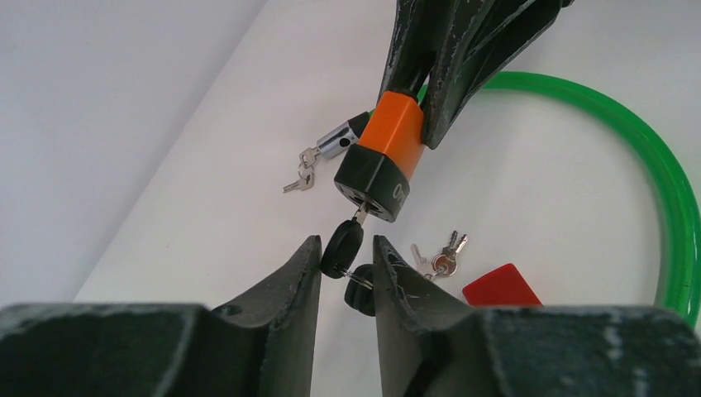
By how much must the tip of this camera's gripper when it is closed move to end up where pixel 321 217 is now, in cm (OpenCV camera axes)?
(-2.7, -0.1, 17.7)

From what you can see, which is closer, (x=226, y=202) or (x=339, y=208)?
(x=339, y=208)

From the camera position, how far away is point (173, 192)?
51.9cm

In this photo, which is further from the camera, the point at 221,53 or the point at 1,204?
the point at 221,53

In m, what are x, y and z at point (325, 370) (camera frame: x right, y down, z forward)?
(-0.020, 0.121, 0.251)

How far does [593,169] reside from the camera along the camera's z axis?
21.4 centimetres

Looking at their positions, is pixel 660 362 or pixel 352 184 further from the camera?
pixel 352 184

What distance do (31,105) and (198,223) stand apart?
0.945 ft

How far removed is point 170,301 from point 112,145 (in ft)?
0.991

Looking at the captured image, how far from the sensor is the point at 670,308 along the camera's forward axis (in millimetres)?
162

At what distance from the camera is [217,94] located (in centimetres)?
59.8

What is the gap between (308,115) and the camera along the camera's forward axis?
41.7 cm

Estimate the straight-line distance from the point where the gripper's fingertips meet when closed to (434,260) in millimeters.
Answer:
111

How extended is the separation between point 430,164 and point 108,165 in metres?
0.514

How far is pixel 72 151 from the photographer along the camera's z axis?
1.678ft

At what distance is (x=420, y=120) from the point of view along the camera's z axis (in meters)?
0.140

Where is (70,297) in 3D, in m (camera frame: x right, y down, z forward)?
(-0.432, 0.150, 0.538)

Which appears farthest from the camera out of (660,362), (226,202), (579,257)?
(226,202)

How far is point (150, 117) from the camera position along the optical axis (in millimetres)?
579

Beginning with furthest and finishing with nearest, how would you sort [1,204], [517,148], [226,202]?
[1,204] > [226,202] > [517,148]

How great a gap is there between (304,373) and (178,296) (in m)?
0.353

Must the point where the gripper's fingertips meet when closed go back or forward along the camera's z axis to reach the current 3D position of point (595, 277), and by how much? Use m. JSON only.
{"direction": "forward", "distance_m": 0.039}

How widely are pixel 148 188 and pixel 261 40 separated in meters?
0.312

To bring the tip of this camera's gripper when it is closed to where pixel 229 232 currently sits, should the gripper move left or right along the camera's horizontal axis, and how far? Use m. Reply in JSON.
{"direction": "left", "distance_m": 0.135}

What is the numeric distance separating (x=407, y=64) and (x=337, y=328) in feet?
0.642

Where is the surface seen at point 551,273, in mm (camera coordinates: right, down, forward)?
(113, 42, 201)

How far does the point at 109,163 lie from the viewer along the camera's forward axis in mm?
548
